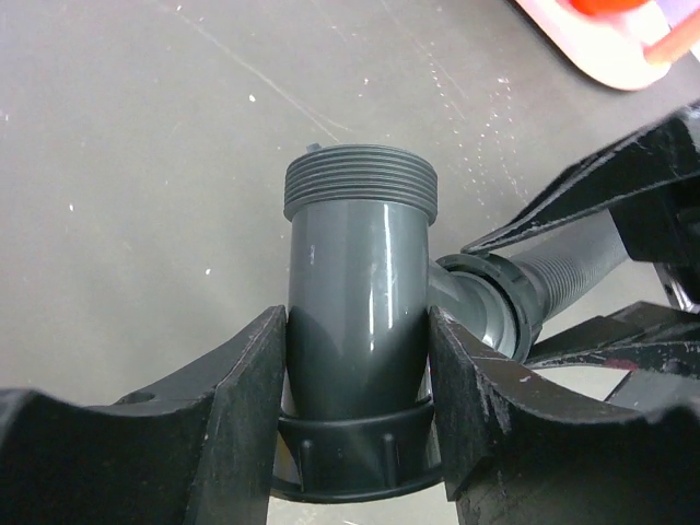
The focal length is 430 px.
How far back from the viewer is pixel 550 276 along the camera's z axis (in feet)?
0.761

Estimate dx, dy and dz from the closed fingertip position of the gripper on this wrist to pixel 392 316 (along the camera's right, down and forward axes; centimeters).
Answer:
(1.0, -0.3, -2.3)

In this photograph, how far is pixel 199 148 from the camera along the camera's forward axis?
0.348 metres

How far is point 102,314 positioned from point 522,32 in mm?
526

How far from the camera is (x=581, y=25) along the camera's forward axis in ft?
1.610

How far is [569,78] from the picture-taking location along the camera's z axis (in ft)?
1.641

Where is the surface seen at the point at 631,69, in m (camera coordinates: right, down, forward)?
(0.325, -0.228, 0.498)

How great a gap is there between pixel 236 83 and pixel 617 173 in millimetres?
320

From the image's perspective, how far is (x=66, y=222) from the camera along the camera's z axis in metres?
0.304

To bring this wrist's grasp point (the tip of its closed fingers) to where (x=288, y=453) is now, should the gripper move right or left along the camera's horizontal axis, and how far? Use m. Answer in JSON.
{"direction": "left", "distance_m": 0.020}

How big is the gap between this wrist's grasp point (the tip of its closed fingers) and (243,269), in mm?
202

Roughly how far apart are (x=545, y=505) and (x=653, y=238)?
0.180 metres

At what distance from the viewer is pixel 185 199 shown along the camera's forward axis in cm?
33.3

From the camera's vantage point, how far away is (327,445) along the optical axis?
11.7cm

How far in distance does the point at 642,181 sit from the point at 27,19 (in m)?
0.441

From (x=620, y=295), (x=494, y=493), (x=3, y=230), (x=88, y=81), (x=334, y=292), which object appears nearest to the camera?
(x=494, y=493)

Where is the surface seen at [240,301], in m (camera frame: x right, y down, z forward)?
(-0.087, 0.029, 0.323)

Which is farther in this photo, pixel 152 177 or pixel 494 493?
pixel 152 177

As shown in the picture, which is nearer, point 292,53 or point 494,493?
point 494,493

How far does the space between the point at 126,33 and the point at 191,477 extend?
40.8 cm

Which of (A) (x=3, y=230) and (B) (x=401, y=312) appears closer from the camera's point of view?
(B) (x=401, y=312)

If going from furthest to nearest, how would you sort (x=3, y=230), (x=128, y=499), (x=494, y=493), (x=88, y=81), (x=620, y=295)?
(x=620, y=295) → (x=88, y=81) → (x=3, y=230) → (x=494, y=493) → (x=128, y=499)

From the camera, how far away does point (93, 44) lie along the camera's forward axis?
348 millimetres

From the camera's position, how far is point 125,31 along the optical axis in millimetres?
359

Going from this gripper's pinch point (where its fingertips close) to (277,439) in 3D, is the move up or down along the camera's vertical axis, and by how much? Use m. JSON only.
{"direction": "down", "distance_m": 0.034}

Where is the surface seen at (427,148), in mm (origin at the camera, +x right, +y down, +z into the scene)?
(69, -111, 413)

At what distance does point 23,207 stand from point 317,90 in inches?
9.98
